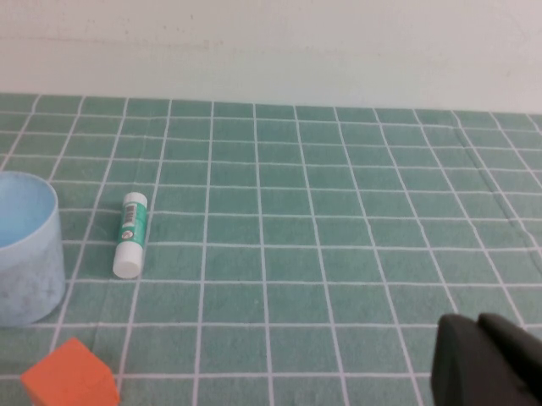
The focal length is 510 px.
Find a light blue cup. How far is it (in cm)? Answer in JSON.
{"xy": [25, 255], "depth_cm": 30.6}
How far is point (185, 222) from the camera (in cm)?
44.5
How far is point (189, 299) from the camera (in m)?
0.381
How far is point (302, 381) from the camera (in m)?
0.338
